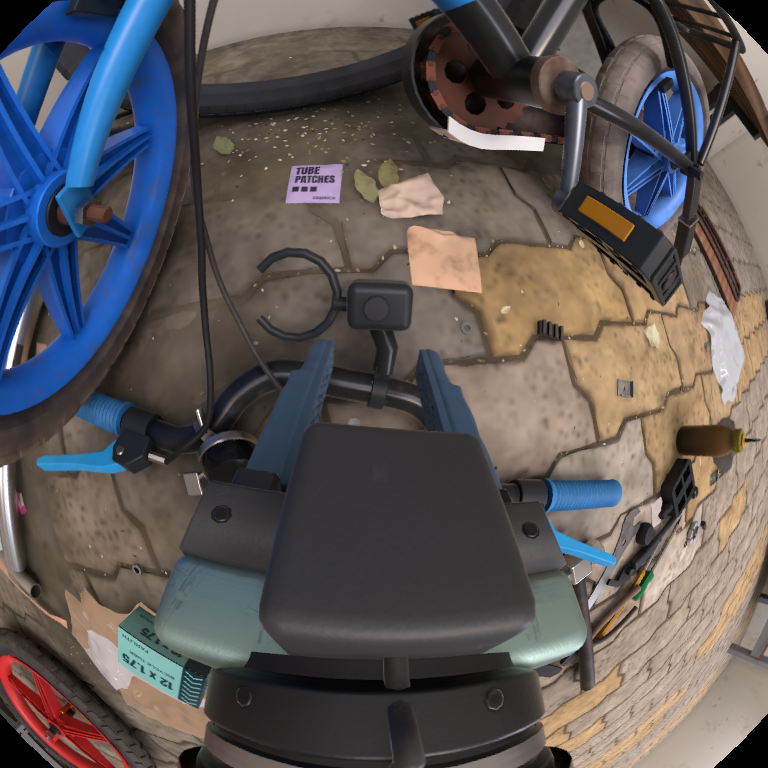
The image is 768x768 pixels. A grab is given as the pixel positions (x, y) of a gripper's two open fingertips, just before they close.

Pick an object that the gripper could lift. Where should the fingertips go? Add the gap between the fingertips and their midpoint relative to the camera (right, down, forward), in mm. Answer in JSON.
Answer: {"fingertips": [[547, 349], [548, 313]], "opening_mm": 37, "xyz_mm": [157, -51, 260]}

